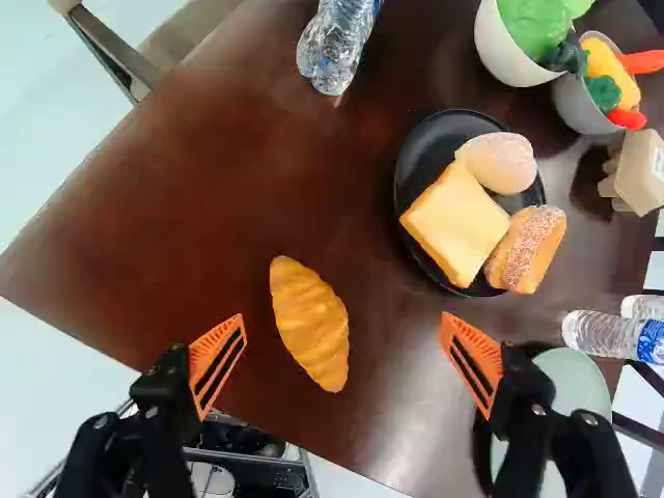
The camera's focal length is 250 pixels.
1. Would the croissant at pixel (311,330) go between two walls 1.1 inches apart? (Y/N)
N
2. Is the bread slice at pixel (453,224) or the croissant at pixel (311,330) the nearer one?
The croissant
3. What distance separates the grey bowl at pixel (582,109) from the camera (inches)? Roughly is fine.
Approximately 14 inches
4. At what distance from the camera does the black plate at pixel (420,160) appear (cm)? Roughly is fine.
Approximately 32 centimeters
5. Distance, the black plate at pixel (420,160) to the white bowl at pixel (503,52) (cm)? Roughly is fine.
Approximately 19 centimeters
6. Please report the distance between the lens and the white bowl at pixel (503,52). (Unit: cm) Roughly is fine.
Approximately 33 centimeters
